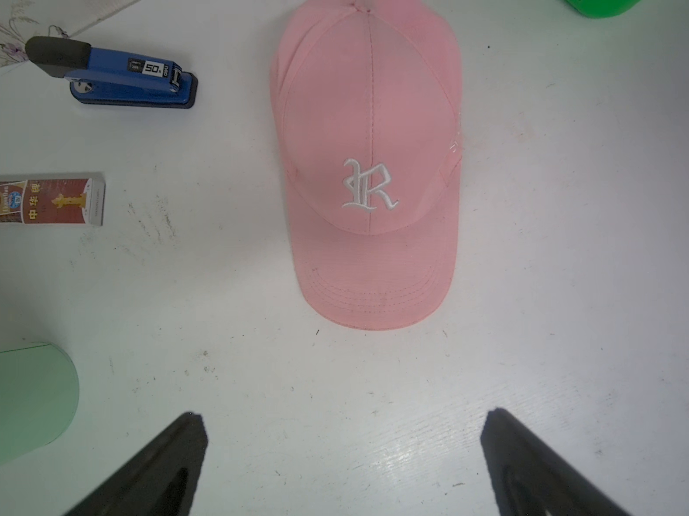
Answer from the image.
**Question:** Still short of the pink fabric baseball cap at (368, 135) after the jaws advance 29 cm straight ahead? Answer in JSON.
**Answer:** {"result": false}

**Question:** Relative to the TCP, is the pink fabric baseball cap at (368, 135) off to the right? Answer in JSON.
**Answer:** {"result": true}

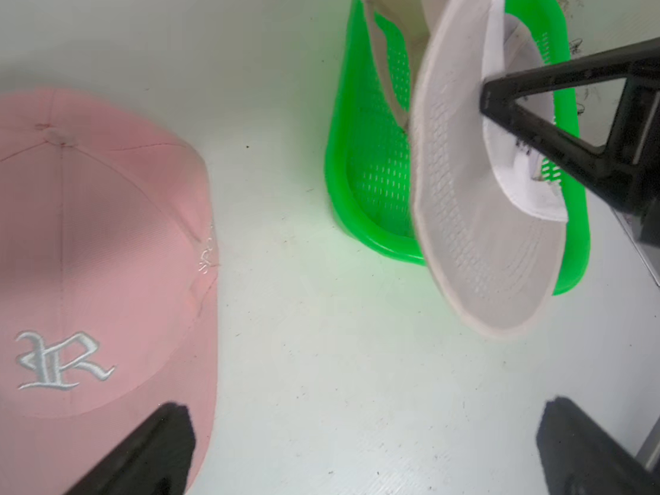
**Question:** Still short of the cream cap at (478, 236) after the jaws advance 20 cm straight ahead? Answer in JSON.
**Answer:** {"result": false}

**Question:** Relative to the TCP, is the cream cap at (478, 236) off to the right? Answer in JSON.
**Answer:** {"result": true}

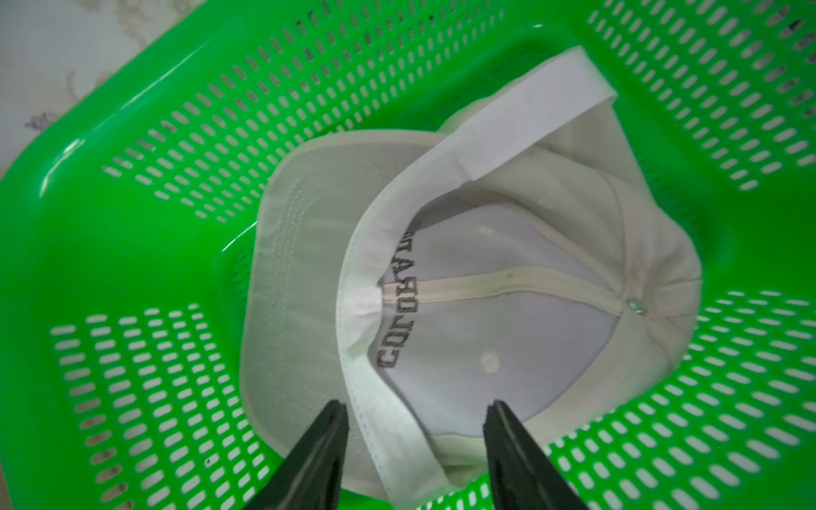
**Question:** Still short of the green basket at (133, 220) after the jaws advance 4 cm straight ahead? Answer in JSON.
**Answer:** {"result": true}

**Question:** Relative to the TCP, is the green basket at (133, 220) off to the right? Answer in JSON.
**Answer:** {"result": false}

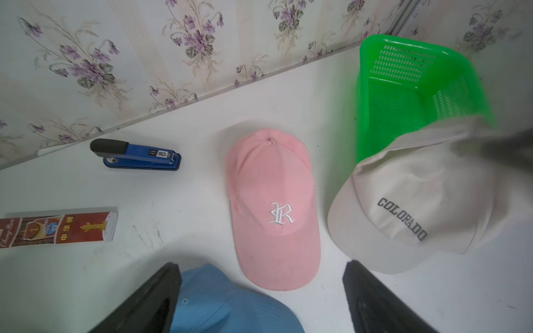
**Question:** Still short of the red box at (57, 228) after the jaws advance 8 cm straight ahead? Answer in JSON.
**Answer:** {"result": true}

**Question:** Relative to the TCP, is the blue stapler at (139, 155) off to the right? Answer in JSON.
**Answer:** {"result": false}

